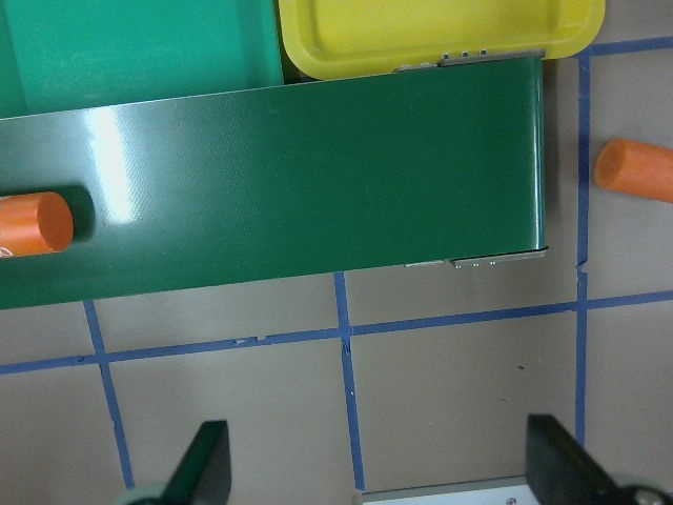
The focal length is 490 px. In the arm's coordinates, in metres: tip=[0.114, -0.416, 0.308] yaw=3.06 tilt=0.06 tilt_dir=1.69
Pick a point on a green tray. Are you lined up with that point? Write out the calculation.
Green tray: pixel (70, 53)
Going straight down, the gripper lands at: (350, 273)
Gap right in the image: about -0.236 m
Gap up in the image: about 0.190 m
Image right, in the arm's axes = (cos(yaw), sin(yaw)) = (cos(3.06), sin(3.06)) = (-0.997, 0.082)
Image up, in the arm's axes = (-sin(yaw), cos(yaw)) = (-0.082, -0.997)
Move = gap right * image right + gap up * image up = -0.236 * (-0.997, 0.082) + 0.190 * (-0.082, -0.997) = (0.220, -0.209) m
New position = tip + move = (0.114, -0.416) + (0.220, -0.209) = (0.334, -0.625) m
Length of the move = sqrt(0.220^2 + (-0.209)^2) = 0.303 m
Lined up (within 0.02 m)? 0.303 >= 0.02, so no
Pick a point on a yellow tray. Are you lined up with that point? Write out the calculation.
Yellow tray: pixel (334, 39)
Going straight down, the gripper lands at: (350, 273)
Gap right in the image: about -0.007 m
Gap up in the image: about 0.196 m
Image right, in the arm's axes = (cos(yaw), sin(yaw)) = (cos(3.06), sin(3.06)) = (-0.997, 0.082)
Image up, in the arm's axes = (-sin(yaw), cos(yaw)) = (-0.082, -0.997)
Move = gap right * image right + gap up * image up = -0.007 * (-0.997, 0.082) + 0.196 * (-0.082, -0.997) = (-0.009, -0.196) m
New position = tip + move = (0.114, -0.416) + (-0.009, -0.196) = (0.105, -0.612) m
Length of the move = sqrt((-0.009)^2 + (-0.196)^2) = 0.196 m
Lined up (within 0.02 m)? 0.196 >= 0.02, so no
